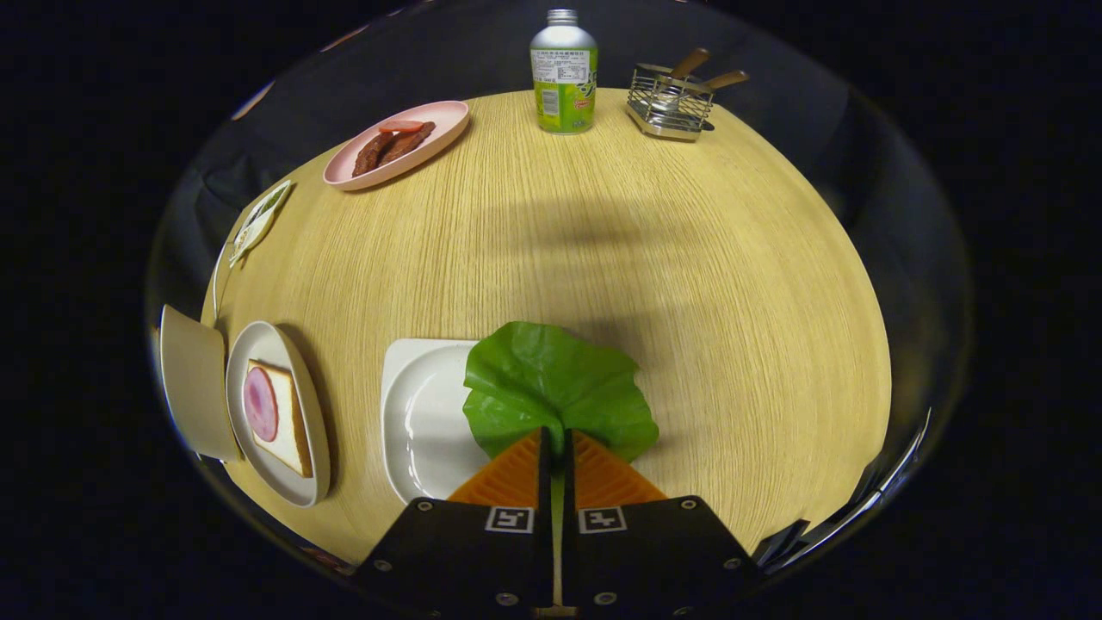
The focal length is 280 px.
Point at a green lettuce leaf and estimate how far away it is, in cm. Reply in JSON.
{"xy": [553, 381], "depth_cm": 14.7}
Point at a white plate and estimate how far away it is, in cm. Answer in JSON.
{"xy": [434, 457], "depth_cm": 14.5}
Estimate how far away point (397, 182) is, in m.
0.226
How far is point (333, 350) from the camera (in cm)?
17.2
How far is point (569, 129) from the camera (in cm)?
22.3
